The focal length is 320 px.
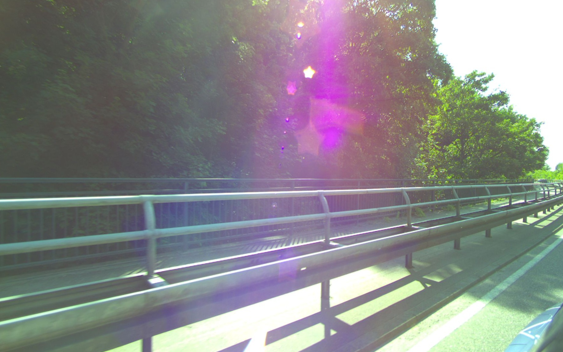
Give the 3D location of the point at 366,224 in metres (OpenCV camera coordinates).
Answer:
(2.16, 1.19, 8.07)

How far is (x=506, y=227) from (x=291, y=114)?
31.6 feet

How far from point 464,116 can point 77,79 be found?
29.3 meters

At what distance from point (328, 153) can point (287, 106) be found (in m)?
3.48

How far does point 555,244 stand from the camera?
23.1 ft

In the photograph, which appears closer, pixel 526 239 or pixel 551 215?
pixel 526 239

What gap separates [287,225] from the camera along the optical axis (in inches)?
570

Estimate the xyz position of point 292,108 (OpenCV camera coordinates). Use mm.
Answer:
(455, -2667, 13111)

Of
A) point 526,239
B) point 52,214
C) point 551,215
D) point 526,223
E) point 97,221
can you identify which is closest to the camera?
point 97,221

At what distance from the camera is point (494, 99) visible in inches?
1190

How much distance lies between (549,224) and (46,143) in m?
13.3

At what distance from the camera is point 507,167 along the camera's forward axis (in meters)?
24.5

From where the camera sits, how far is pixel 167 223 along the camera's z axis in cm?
777

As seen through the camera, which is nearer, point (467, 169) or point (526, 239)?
point (526, 239)

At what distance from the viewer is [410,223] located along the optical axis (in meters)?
8.59

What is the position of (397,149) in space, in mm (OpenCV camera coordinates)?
(6579, -1440, 17999)

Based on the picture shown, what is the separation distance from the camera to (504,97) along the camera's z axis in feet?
90.5

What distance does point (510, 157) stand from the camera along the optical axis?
2938cm

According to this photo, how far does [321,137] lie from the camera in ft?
50.7

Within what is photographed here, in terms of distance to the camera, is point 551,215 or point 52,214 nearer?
point 52,214

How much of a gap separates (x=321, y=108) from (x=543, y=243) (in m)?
9.36

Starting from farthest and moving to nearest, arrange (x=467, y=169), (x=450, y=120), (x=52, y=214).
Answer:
(x=450, y=120)
(x=467, y=169)
(x=52, y=214)

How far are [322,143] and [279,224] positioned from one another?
15.5ft
